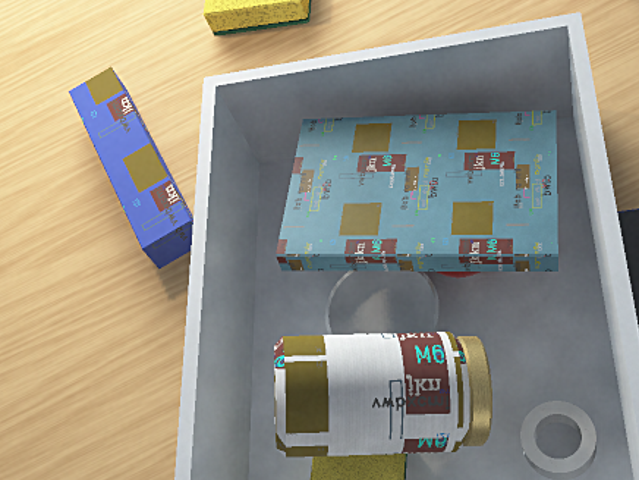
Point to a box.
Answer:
[135, 168]

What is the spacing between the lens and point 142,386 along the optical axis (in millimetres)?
812

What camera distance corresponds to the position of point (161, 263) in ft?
2.817

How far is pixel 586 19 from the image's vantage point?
0.875 m

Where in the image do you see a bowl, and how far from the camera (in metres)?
[381,304], 0.784 metres

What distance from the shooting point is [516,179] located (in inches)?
28.16

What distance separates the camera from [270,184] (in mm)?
874

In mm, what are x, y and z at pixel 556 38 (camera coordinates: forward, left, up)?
(741, -180, 152)

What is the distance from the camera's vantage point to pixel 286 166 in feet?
2.883

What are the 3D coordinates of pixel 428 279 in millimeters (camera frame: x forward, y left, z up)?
(767, -85, -31)

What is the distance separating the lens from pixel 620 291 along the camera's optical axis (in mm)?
619

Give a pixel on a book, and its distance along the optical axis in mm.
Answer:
(424,194), 723 mm

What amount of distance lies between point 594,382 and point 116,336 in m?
0.396

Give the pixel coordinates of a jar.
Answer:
(380,394)

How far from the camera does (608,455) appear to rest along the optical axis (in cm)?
68.8

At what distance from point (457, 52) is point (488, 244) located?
0.164 metres
